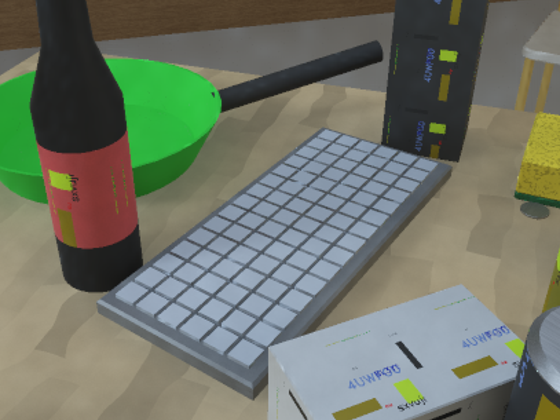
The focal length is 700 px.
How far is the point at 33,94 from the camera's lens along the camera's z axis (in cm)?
42.5

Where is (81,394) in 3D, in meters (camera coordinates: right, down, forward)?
(-0.120, 0.112, 0.422)

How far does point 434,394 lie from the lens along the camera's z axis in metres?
0.334

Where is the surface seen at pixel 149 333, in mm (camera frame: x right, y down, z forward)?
(-84, 80, 451)

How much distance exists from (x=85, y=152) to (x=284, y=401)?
0.645 feet

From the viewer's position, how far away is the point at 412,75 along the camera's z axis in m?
0.618

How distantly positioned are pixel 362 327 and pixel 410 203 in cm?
22.1

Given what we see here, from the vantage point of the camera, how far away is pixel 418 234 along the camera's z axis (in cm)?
56.0

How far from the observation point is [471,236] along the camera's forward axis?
55.9cm

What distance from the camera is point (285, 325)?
1.476ft

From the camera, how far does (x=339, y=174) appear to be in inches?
23.63

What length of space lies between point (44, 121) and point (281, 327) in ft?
0.643

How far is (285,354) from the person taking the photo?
35.2cm

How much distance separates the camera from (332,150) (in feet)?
2.076

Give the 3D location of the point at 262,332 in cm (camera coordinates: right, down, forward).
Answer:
(-1.2, 7.7, 44.4)

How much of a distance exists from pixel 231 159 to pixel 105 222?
0.208 meters
